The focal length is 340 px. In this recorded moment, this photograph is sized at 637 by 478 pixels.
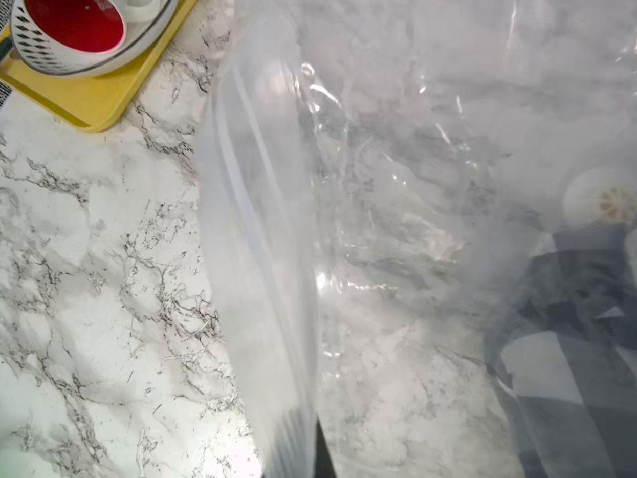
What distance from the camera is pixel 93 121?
0.354 metres

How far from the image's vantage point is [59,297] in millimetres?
311

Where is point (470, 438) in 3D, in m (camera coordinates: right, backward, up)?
(0.100, -0.234, -0.123)

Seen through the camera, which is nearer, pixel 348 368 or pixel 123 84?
pixel 348 368

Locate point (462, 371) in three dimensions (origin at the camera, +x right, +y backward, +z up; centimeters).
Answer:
(9.9, -24.5, -8.6)

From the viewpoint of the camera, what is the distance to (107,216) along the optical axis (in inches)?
12.83

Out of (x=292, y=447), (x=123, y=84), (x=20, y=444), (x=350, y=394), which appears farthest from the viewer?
(x=123, y=84)

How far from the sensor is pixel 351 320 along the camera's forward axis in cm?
26.6

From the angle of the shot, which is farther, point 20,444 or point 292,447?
point 20,444

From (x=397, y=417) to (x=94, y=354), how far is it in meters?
0.256

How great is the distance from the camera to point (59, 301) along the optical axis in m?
0.309

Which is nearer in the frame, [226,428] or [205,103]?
[226,428]

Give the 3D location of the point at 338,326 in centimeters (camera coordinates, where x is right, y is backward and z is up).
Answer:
(1.4, -26.6, -6.2)

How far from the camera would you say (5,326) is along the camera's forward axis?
12.27 inches

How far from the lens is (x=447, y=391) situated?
24.3cm

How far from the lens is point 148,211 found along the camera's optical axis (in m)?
0.320

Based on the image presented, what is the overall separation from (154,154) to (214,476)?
27.1 centimetres

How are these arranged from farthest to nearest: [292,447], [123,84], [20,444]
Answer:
[123,84] → [20,444] → [292,447]

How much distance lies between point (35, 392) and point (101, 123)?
0.809 ft

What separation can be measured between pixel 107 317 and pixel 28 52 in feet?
0.922

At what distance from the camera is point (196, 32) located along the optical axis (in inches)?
14.52

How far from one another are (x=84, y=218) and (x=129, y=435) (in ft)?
0.638

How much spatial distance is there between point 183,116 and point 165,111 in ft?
0.079
